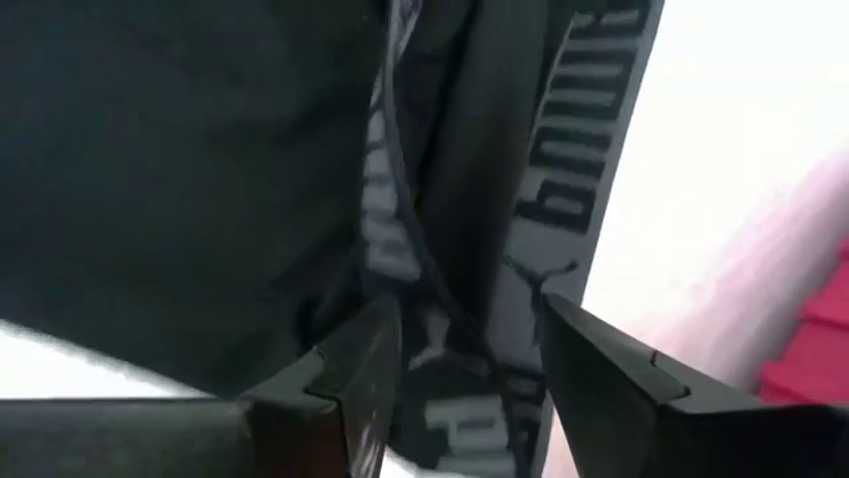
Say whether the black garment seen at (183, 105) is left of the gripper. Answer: Yep
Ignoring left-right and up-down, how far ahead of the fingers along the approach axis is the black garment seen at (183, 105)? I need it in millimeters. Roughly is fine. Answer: 33
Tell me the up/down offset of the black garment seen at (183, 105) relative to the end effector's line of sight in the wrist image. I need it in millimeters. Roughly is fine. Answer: up by 49
